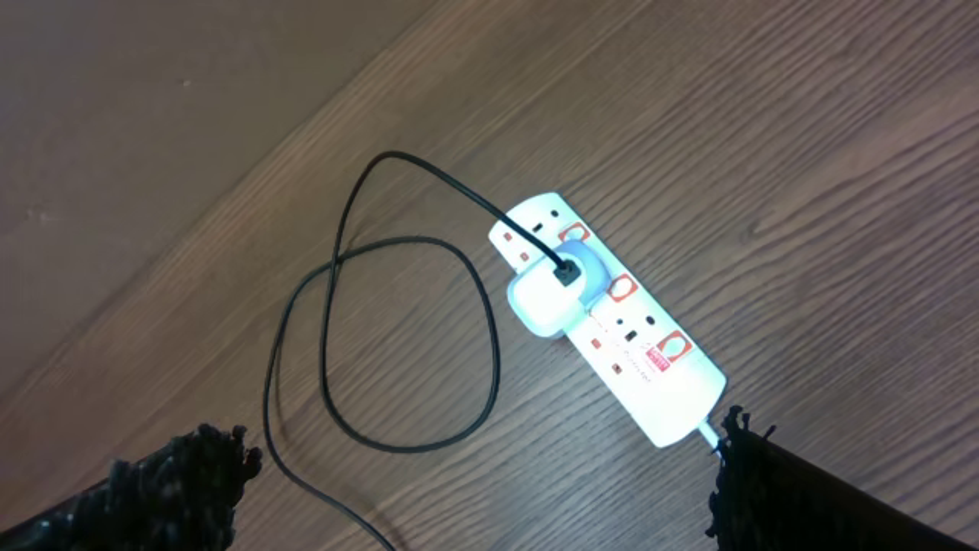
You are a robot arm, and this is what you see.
Are my finger tips less than 20 cm off from the white adapter seen at (539, 300)?
A. No B. Yes
A. No
